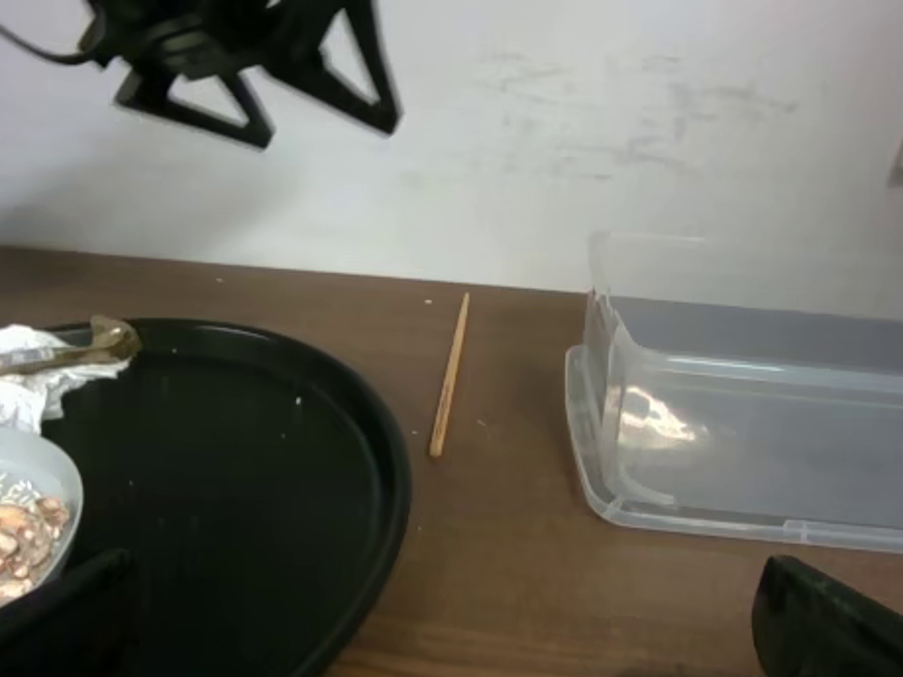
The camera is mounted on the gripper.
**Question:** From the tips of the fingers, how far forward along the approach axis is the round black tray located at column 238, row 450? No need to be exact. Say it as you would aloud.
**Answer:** twenty-five centimetres

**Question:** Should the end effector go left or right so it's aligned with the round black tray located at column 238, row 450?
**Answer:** left

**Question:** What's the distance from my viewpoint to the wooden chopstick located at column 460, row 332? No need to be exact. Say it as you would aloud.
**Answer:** fifty-four centimetres

